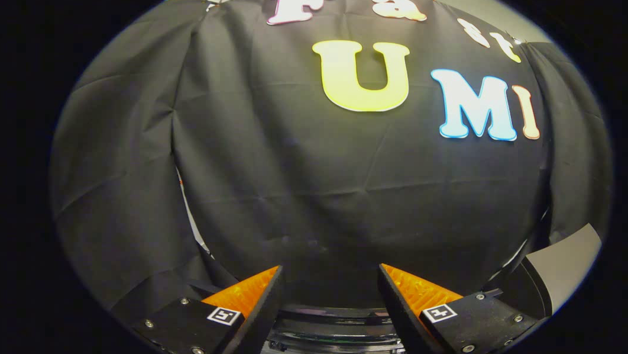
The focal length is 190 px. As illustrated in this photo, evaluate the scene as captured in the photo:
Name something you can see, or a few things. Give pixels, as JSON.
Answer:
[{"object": "washing machine", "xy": [335, 335]}, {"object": "pale grey panel", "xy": [565, 260]}, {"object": "dark band", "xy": [329, 312]}]

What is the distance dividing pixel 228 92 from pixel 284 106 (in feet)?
0.625

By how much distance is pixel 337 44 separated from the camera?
0.502m

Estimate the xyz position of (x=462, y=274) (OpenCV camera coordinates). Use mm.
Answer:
(683, 518, 593)

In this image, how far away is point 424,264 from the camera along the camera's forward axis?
60.8cm

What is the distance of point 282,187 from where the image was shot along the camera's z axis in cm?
57.3

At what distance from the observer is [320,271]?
625mm

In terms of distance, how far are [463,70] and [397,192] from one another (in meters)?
0.610

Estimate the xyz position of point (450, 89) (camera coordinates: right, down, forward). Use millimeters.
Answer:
(458, -366, 482)

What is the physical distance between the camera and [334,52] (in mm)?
511

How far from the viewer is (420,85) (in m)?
0.509

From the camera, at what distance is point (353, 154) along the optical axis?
1.849 ft

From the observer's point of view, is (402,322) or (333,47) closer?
(402,322)

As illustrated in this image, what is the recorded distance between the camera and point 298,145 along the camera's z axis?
1.829 ft

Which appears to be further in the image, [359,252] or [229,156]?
[359,252]

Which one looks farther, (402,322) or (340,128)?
(340,128)

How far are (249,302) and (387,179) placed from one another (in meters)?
0.556

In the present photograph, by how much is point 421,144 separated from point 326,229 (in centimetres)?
44.4
